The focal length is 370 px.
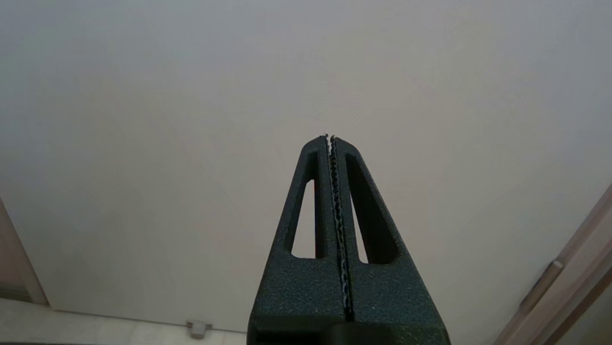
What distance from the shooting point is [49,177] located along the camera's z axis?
539 millimetres

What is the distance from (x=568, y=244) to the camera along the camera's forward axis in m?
0.592

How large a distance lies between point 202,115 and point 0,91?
0.880ft

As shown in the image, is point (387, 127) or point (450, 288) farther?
point (450, 288)

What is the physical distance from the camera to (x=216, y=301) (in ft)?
2.313

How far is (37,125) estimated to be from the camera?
0.487 metres

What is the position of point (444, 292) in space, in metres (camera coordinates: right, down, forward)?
(0.248, 0.215, 0.671)

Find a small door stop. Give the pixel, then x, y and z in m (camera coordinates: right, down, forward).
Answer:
[198,328], at (-0.219, 0.314, 0.738)

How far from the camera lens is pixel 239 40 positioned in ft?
1.325

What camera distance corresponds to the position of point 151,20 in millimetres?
395

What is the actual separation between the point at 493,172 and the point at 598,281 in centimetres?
29.1

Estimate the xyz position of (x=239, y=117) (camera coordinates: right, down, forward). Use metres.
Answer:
(-0.085, -0.070, 0.464)

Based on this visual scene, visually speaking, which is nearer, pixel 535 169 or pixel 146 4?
pixel 146 4

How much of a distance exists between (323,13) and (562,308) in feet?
2.141

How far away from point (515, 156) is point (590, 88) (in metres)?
0.110

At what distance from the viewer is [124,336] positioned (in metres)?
0.768

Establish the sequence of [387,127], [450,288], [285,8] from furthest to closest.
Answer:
[450,288], [387,127], [285,8]

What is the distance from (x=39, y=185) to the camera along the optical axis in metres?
0.551
